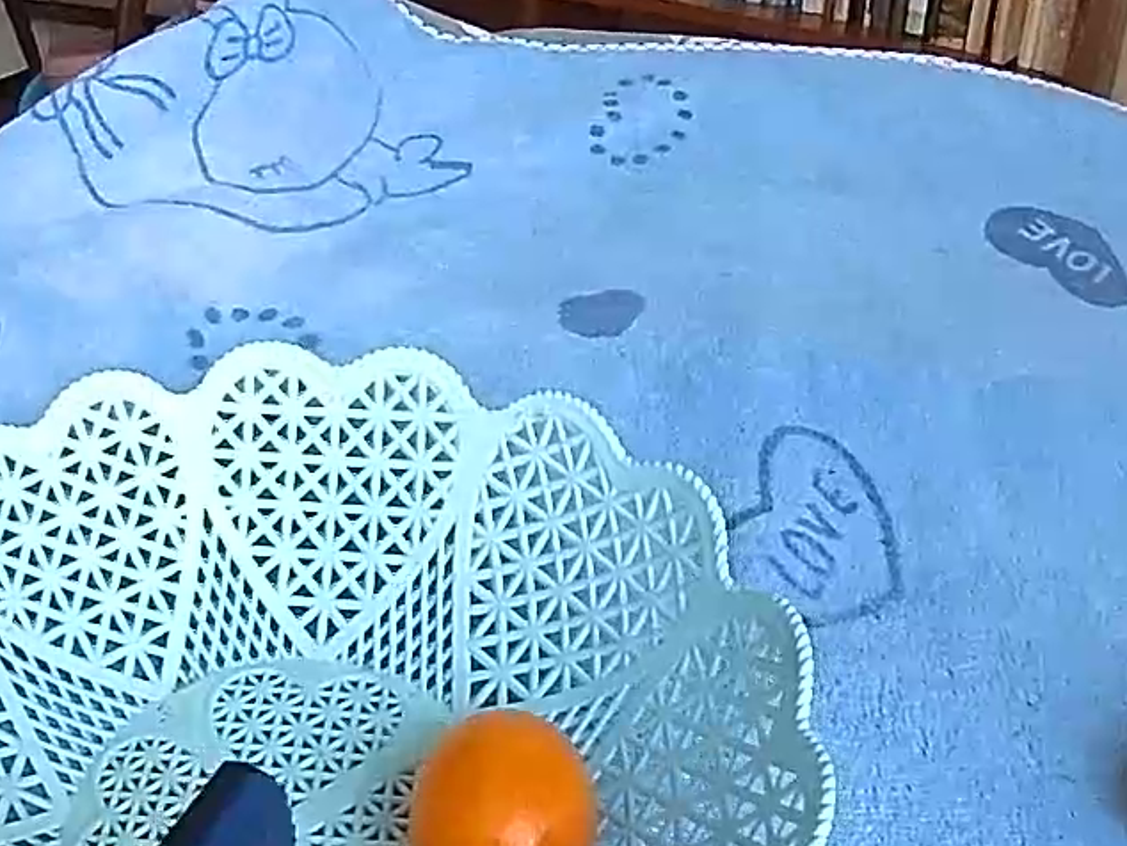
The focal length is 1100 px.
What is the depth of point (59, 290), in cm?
30.2
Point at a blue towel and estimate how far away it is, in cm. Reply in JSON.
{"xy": [1083, 406], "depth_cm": 37.5}
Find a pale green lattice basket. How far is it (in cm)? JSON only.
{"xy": [283, 566], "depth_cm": 26.0}
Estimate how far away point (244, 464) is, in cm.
25.9
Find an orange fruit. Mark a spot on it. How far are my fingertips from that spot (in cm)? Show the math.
Where the fingertips would meet: at (718, 753), depth ≈ 13.1 cm
Orange fruit: at (500, 814), depth ≈ 19.2 cm
Ahead = object depth - fingertip depth = 19.2 - 13.1 = 6.1 cm
Right of the fingertips ≈ -4.0 cm
Down from the fingertips ≈ 2.9 cm
Total distance = √(ahead² + right² + down²) = √(6.1² + (-4.0)² + 2.9²) = 7.8 cm
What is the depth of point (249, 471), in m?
0.260
